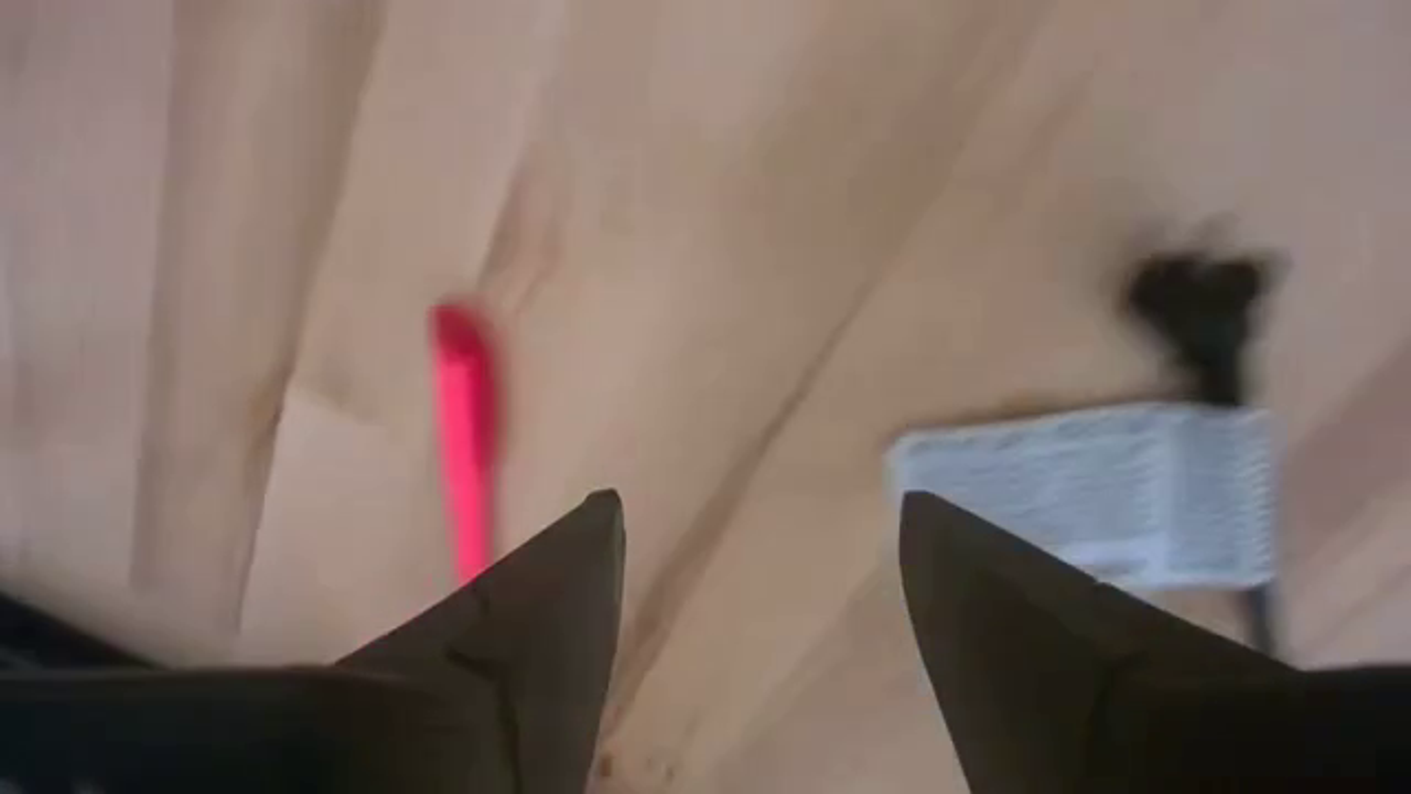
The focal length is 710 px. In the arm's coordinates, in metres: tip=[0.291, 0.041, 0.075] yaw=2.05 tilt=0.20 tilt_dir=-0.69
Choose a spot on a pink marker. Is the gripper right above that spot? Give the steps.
Pink marker: pixel (457, 331)
Spot straight below the gripper: (800, 338)
Gap right in the image: about -0.095 m
Gap up in the image: about -0.003 m
Image right, in the arm's axes = (cos(yaw), sin(yaw)) = (cos(2.05), sin(2.05)) = (-0.461, 0.887)
Image up, in the arm's axes = (-sin(yaw), cos(yaw)) = (-0.887, -0.461)
Move = gap right * image right + gap up * image up = -0.095 * (-0.461, 0.887) + (-0.003) * (-0.887, -0.461) = (0.046, -0.083) m
Goal = tip + move = (0.291, 0.041) + (0.046, -0.083) = (0.337, -0.042) m
Distance to move = sqrt(0.046^2 + (-0.083)^2) = 0.095 m
Lined up (within 0.02 m)? 0.095 >= 0.02, so no
